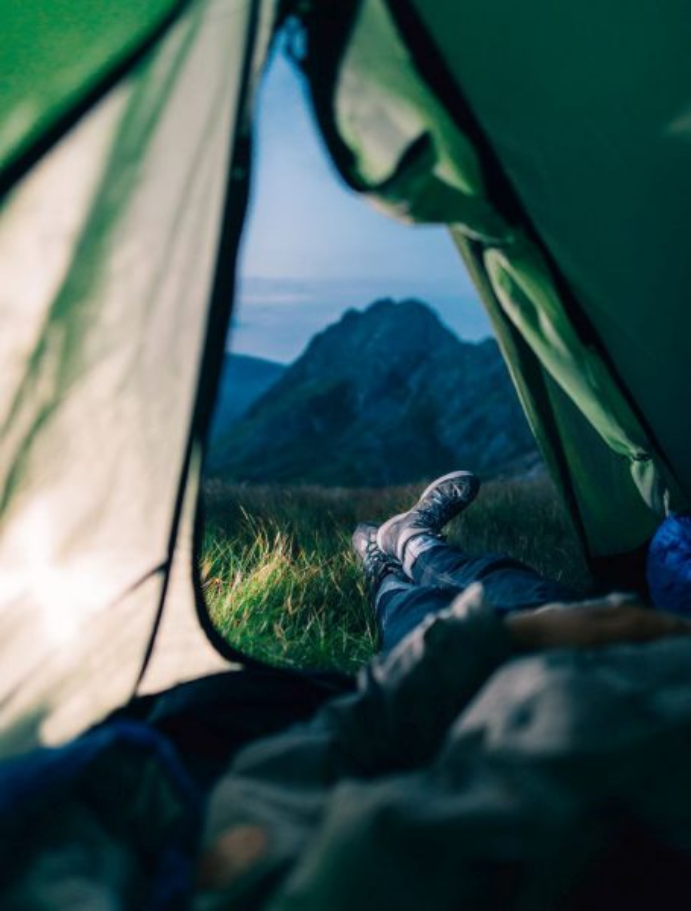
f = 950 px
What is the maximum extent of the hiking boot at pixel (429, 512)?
about 27 cm
